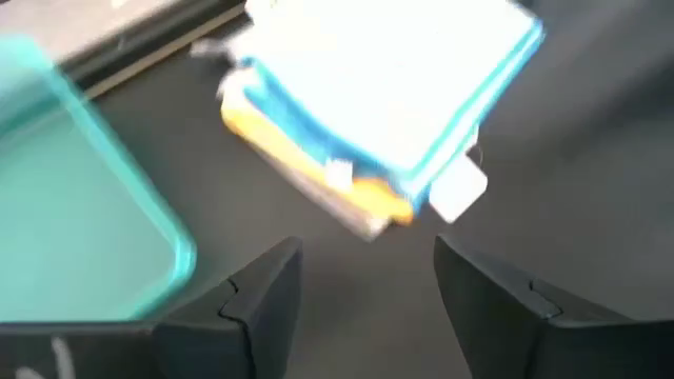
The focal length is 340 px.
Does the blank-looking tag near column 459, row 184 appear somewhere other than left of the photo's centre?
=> yes
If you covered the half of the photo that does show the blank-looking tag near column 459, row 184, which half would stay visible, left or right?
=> left
